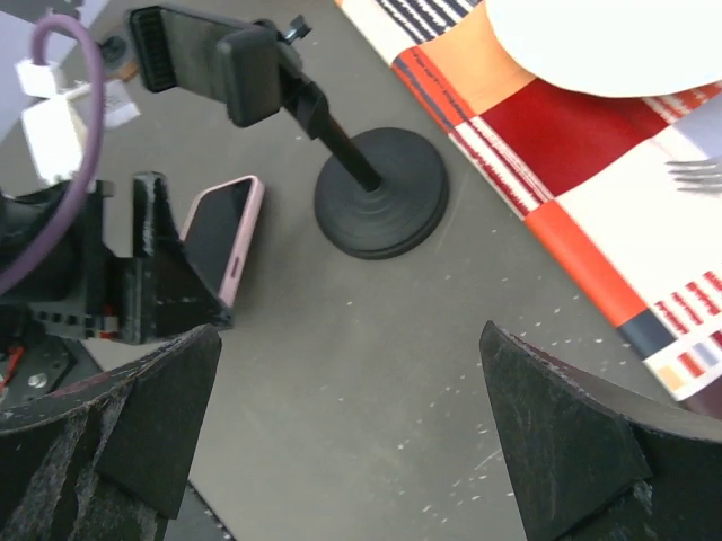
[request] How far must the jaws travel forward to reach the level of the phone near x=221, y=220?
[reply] 0.204 m
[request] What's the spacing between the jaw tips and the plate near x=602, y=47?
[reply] 0.306 m
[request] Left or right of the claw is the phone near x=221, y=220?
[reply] left
